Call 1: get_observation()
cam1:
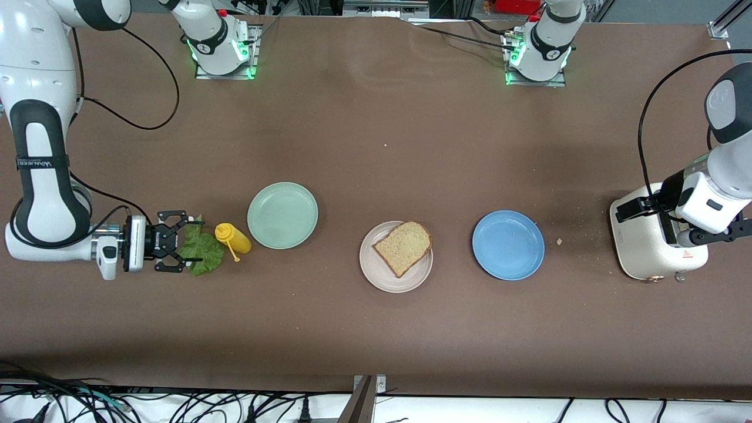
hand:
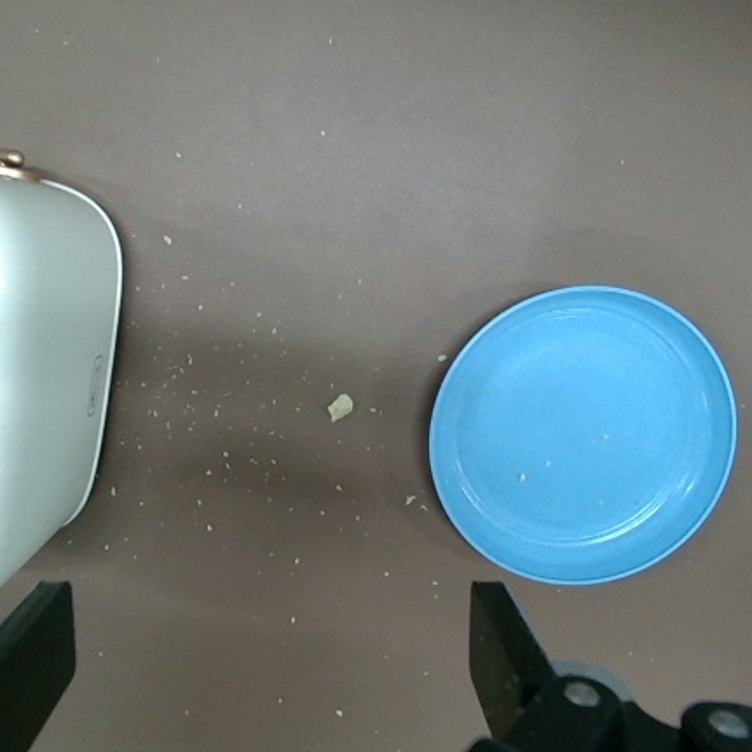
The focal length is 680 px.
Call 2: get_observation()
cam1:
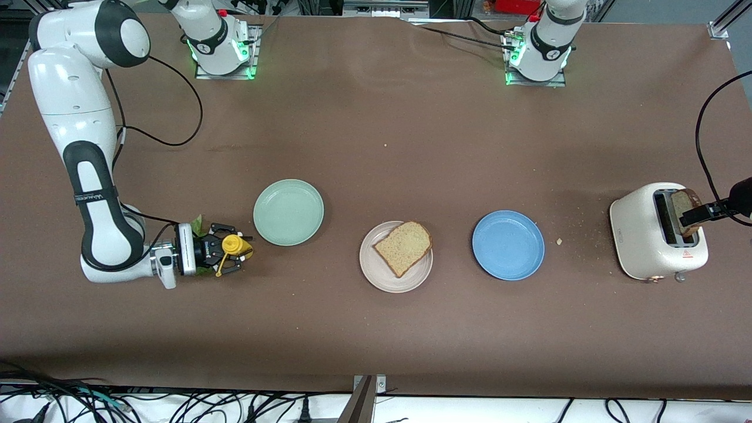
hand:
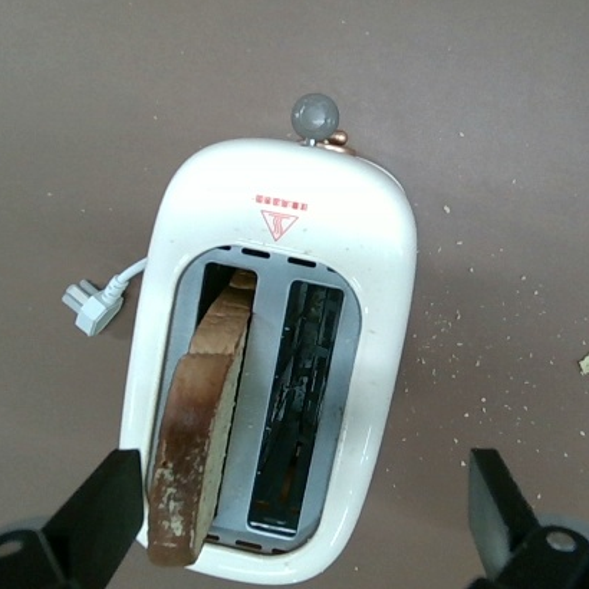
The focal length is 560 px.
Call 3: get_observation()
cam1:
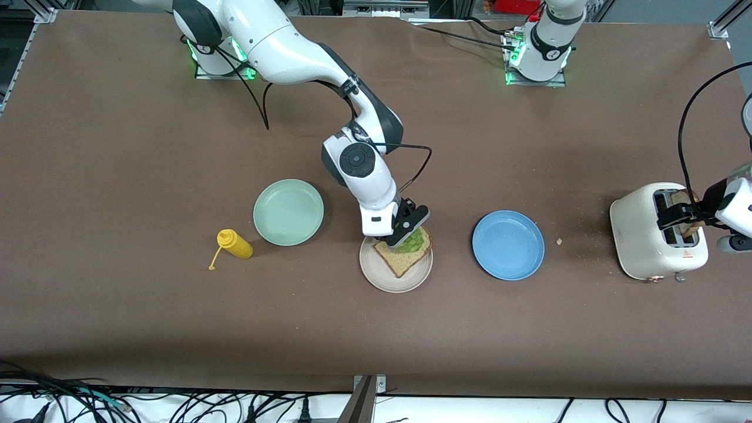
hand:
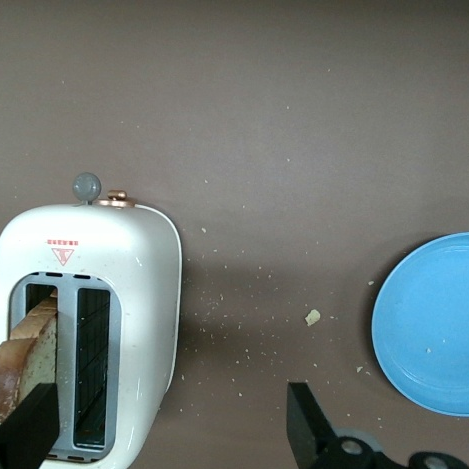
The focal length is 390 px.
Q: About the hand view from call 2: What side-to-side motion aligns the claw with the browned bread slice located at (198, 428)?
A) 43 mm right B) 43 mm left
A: B)
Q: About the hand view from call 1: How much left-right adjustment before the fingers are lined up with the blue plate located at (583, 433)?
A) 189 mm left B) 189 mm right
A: B)
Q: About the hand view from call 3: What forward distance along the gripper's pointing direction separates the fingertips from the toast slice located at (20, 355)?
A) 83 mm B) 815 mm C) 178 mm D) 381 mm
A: A)
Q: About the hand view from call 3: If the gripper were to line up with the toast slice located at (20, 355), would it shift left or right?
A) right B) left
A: B)
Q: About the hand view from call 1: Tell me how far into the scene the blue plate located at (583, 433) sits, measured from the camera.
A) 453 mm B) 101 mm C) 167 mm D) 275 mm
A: A)
